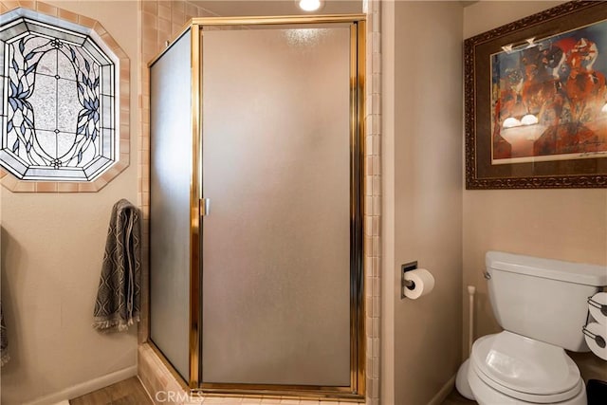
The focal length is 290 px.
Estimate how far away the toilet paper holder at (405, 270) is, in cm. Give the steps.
Endpoints: (405, 263), (405, 297)
Actual size ≈ 15.8 cm
Apparent size = 297 − 263 = 34 px
Depth = focal length × actual size ÷ apparent size = 290 × 15.8 ÷ 34 = 134.8 cm
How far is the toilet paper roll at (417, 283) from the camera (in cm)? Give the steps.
Endpoints: (403, 283), (434, 283)
Actual size ≈ 14.0 cm
Apparent size = 434 − 403 = 31 px
Depth = focal length × actual size ÷ apparent size = 290 × 14.0 ÷ 31 = 131.0 cm
